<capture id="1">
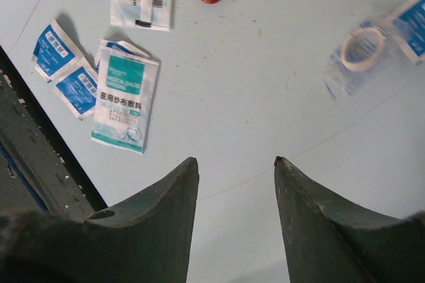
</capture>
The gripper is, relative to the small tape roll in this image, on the left.
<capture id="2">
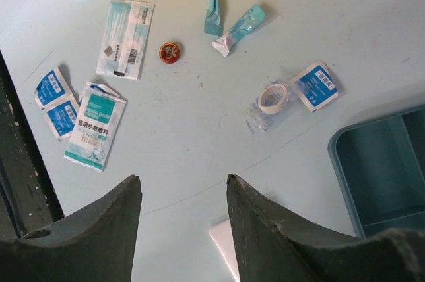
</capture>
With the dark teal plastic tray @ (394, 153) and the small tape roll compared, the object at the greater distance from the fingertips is the dark teal plastic tray.
